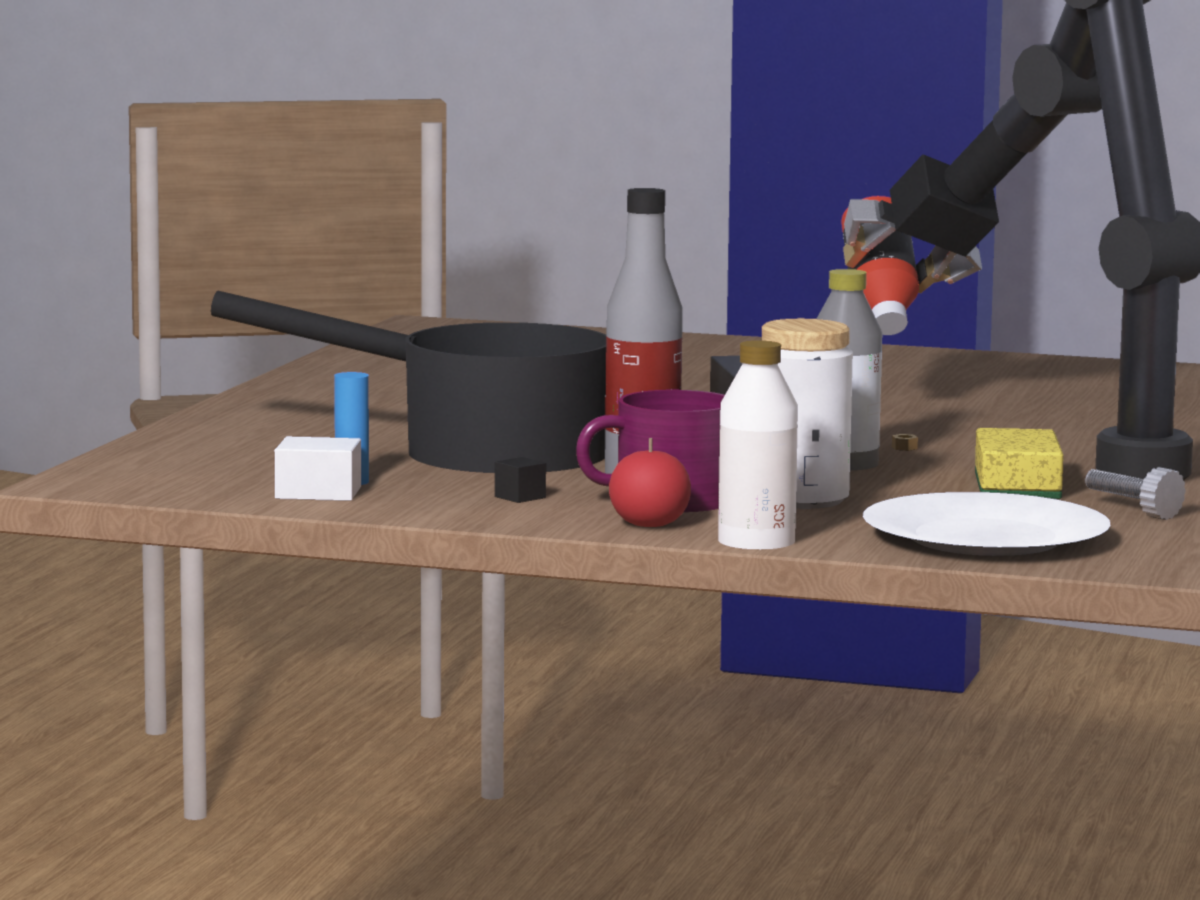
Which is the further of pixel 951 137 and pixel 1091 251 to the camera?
pixel 1091 251

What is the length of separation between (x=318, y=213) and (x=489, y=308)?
1.151 m

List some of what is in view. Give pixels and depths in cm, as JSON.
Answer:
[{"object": "cylinder", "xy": [353, 413], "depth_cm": 263.9}, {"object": "plate", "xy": [986, 522], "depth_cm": 252.9}]

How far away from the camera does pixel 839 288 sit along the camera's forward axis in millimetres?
2713

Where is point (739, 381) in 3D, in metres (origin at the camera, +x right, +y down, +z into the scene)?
(0.101, -0.050, 2.446)

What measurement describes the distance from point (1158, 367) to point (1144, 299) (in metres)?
0.056

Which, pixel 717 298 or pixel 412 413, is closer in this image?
pixel 412 413

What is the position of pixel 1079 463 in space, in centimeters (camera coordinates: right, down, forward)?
(39.4, 1.1, 276.5)

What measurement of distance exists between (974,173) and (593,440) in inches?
15.84

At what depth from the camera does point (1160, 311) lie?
2671mm

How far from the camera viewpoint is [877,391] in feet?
8.954

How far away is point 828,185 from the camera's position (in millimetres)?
4703

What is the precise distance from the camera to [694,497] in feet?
8.429

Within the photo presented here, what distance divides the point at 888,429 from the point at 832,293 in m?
0.214

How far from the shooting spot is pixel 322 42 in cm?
568.7

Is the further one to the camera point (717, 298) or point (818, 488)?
point (717, 298)

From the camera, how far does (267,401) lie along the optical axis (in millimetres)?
2991

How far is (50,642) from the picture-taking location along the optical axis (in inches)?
197.31
